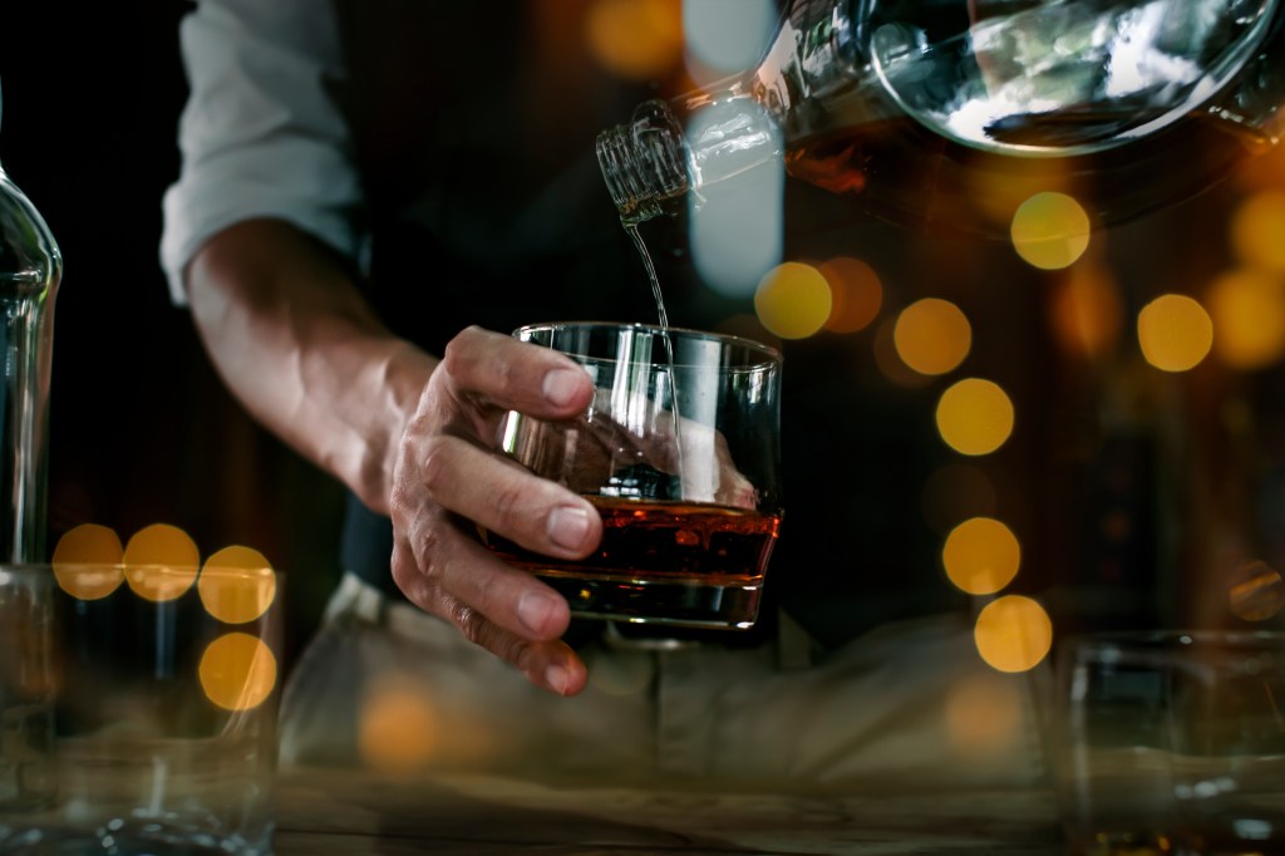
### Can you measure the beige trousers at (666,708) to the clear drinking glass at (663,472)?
Around 41.6 centimeters.

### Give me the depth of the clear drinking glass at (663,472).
Around 52.8 centimeters.

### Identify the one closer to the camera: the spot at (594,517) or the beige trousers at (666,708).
The spot at (594,517), I think.

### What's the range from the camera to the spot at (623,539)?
Roughly 53.7 centimeters from the viewpoint.

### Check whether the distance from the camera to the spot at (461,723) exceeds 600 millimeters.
yes

